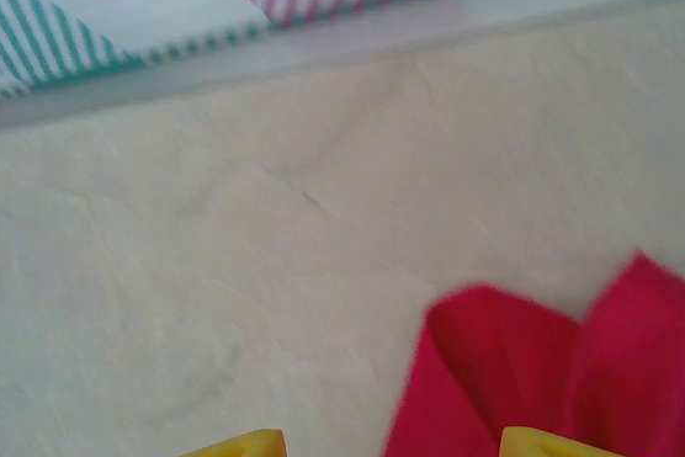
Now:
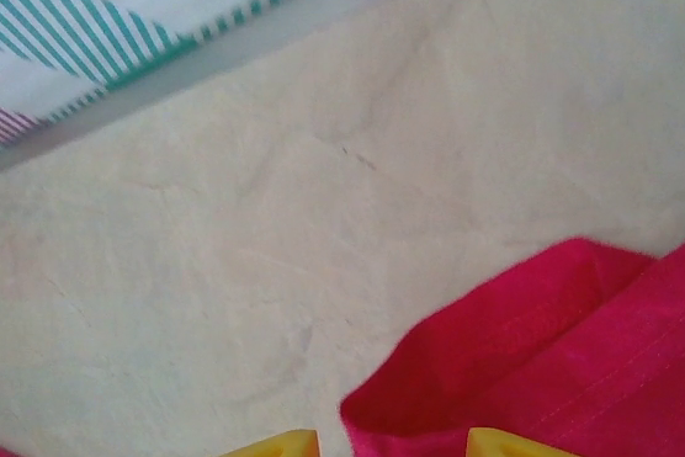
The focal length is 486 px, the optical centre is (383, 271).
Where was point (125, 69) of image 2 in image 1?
[56, 73]
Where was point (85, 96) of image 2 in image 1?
[0, 91]
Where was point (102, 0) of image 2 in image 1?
[54, 7]
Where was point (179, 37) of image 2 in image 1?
[125, 54]
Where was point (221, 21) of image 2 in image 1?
[172, 48]
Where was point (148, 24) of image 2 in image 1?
[96, 36]
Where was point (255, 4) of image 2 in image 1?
[211, 39]
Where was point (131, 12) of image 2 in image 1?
[80, 23]
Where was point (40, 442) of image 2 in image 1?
out of view
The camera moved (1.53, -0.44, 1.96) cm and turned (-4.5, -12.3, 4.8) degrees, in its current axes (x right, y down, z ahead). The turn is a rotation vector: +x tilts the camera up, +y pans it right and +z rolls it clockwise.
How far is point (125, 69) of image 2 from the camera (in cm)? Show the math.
Match in image 1: (56, 73)
Lens distortion: small
Corrected for the turn = (56, 73) rotated by (4.5, 12.3, -4.8) degrees = (168, 74)
Shift in x = 168 - 125 = 43 px
Pixels from centre = 168 - 383 = -215 px
Depth = (focal length × move right - pixels from centre × move ahead) / shift = (486 × 1.53 - (-215) × 1.96) / 43 = (743.58 - (-421.4)) / 43 = 1164.98 / 43 = 27.1 cm
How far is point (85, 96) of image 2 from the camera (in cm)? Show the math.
Match in image 1: (0, 91)
Lens distortion: small
Corrected for the turn = (0, 91) rotated by (4.5, 12.3, -4.8) degrees = (126, 99)
Shift in x = 126 - 85 = 41 px
Pixels from centre = 126 - 383 = -257 px
Depth = (focal length × move right - pixels from centre × move ahead) / shift = (486 × 1.53 - (-257) × 1.96) / 41 = (743.58 - (-503.72)) / 41 = 1247.3 / 41 = 30.4 cm
